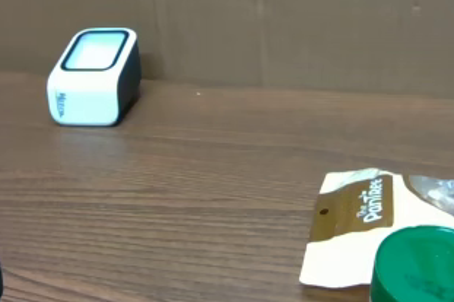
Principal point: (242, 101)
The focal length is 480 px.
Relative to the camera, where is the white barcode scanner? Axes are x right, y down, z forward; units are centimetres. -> [-17.4, -1.5, 55.1]
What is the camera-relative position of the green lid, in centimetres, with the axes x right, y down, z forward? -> [9.2, 7.7, 23.6]
